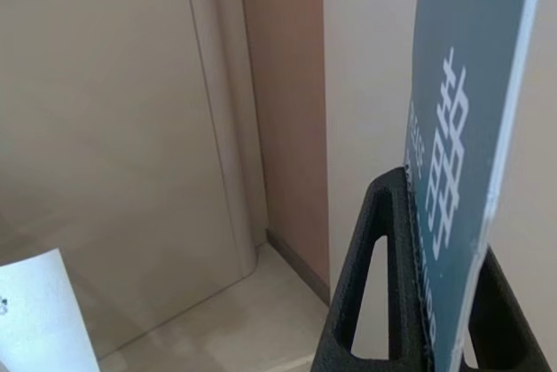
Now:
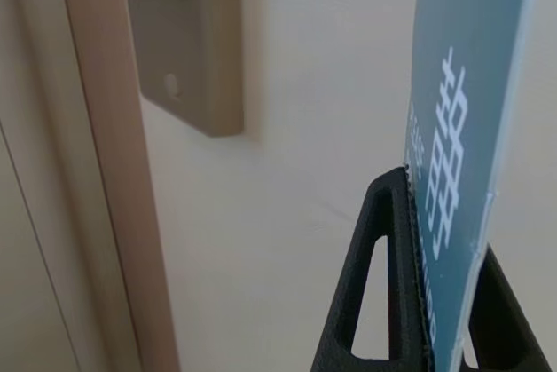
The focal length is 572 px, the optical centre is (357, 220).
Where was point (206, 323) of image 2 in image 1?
[349, 77]
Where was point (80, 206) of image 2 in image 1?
[223, 41]
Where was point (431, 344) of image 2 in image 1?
on the gripper
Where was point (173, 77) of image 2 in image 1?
out of view
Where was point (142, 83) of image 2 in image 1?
out of view
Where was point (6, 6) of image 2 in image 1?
out of view
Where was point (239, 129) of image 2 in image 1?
out of view
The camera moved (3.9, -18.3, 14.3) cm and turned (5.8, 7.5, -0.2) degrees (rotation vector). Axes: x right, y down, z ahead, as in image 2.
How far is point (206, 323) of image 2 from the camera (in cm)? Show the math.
Same point in image 1: (349, 77)
Lens distortion: small
Corrected for the turn = (349, 77) rotated by (-5.8, -7.5, 0.2) degrees = (275, 136)
Shift in y = 136 - 323 = -187 px
Pixels from centre = 136 - 220 = -84 px
Depth = (focal length · move down - pixels from centre · move ahead) / shift = (572 · (-18.3) - (-84) · 14.3) / (-187) = (-10467.6 - (-1201.2)) / (-187) = -9266.4 / (-187) = 49.6 cm
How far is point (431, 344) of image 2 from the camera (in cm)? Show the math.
Same point in image 1: it moves with the camera, so can't triangulate
Depth ≈ 8.3 cm
